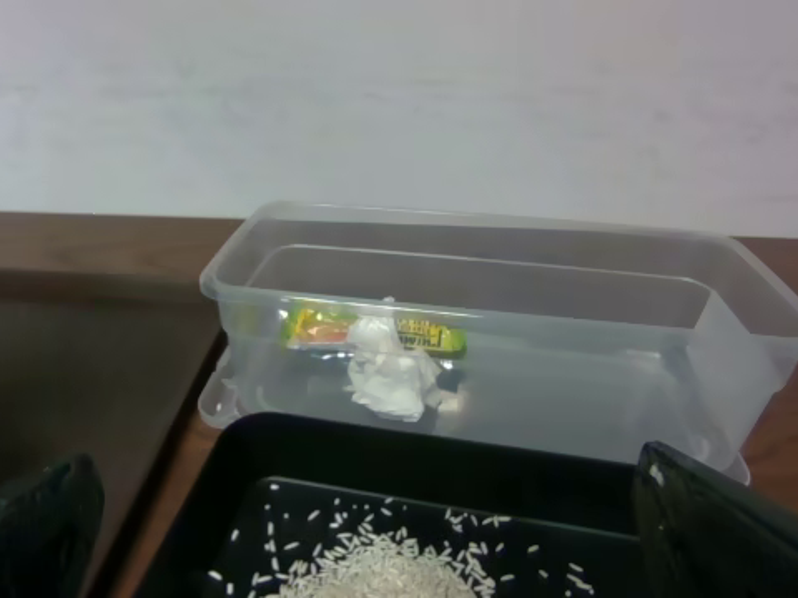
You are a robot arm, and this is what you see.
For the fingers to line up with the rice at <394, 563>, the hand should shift 1.8 centimeters right.
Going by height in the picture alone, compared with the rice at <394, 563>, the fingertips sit higher.
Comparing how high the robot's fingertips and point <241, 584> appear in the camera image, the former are higher.
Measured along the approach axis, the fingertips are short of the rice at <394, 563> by 10.6 centimeters.
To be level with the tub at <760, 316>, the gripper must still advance 18.9 centimeters.
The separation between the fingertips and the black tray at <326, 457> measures 19.8 centimeters.
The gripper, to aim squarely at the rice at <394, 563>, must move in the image down.
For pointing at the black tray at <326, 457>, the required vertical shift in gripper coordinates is down.
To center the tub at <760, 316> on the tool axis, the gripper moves 21.8 centimeters right and 5.9 centimeters down.
